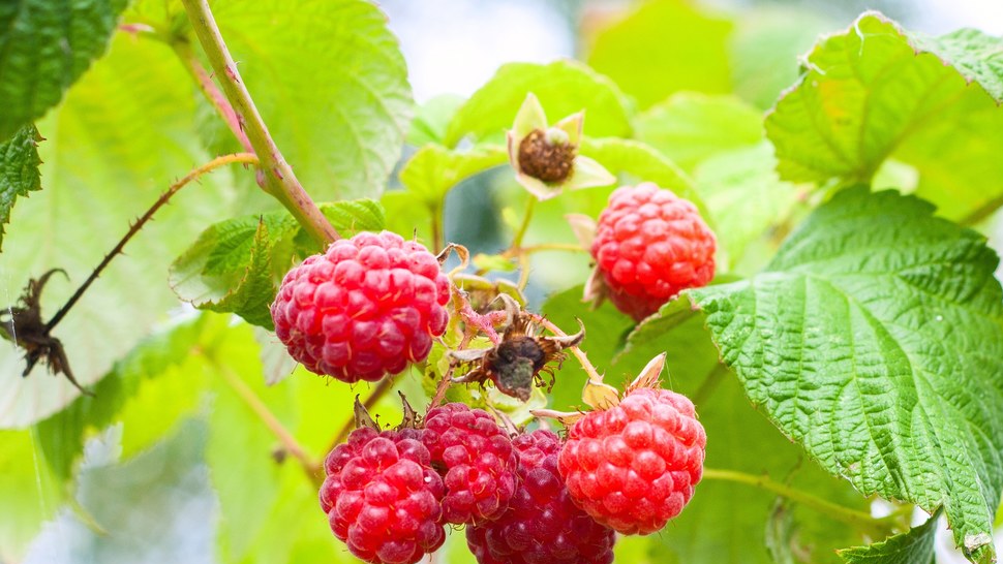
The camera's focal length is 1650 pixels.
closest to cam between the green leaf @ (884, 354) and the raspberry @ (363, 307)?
the raspberry
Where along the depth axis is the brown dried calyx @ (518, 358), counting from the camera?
18.5 centimetres
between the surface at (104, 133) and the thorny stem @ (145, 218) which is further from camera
the surface at (104, 133)
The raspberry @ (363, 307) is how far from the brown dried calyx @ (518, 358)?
2.0 centimetres
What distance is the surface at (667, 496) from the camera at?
18.2 centimetres
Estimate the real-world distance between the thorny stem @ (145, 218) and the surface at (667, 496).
7.3 centimetres
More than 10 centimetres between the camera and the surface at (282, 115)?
yes
